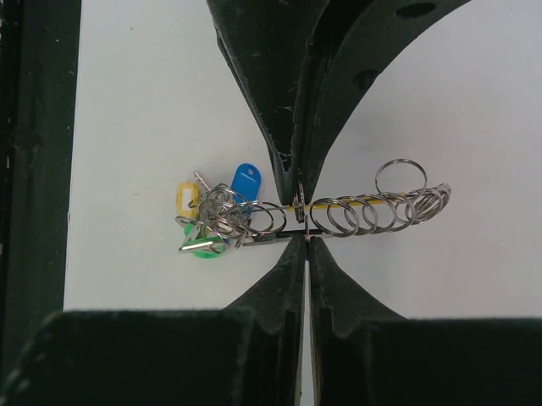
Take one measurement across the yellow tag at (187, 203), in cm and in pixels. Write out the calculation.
True size ≈ 2.7 cm
Edge pixels: (187, 182), (187, 217)
Apparent size = 217 - 182 = 35 px
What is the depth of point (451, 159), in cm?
39.4
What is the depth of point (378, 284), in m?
0.35
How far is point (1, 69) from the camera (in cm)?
22.7
